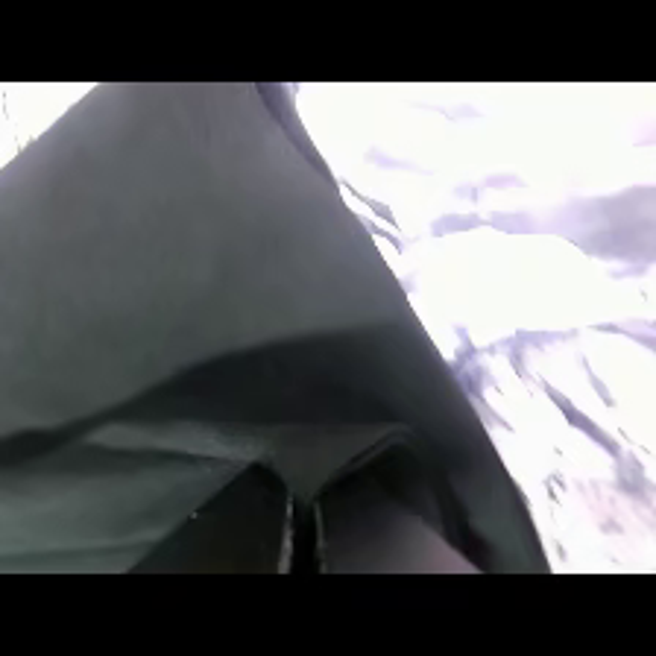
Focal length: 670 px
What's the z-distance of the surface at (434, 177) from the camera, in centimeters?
Estimated at 15.8 centimeters.
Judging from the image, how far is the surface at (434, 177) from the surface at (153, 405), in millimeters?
roughly 103 millimeters
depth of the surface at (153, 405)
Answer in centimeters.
Around 20.1 centimeters.
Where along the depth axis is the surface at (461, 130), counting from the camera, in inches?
Roughly 5.9 inches from the viewpoint.
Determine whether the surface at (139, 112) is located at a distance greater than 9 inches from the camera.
no
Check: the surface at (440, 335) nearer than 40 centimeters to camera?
yes
